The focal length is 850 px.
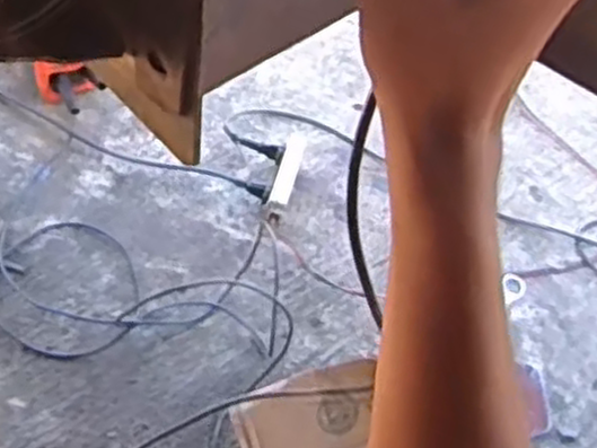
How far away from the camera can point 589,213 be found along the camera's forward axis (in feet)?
4.200

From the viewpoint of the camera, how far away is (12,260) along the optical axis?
3.561ft

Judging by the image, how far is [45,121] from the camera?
49.80 inches

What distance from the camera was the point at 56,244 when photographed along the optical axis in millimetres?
1118

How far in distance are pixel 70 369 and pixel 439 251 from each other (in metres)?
0.789

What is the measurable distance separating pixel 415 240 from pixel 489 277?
2.9cm

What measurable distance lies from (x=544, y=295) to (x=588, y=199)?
0.225 m

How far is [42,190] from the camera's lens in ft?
3.866

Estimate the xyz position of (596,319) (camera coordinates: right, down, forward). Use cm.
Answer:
(36.3, 12.1, 112.6)

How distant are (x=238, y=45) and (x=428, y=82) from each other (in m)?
0.198

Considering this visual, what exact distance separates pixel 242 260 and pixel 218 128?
248 mm

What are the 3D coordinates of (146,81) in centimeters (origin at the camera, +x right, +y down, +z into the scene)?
(-7.6, -7.0, 41.6)

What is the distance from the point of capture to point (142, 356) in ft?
3.356

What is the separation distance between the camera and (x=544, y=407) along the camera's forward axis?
1027mm

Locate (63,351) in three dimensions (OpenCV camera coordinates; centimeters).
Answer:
(-29.1, 15.8, 102.1)

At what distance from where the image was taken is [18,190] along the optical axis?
3.859 feet

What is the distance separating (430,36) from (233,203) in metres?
0.935

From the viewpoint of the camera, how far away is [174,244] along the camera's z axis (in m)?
1.148
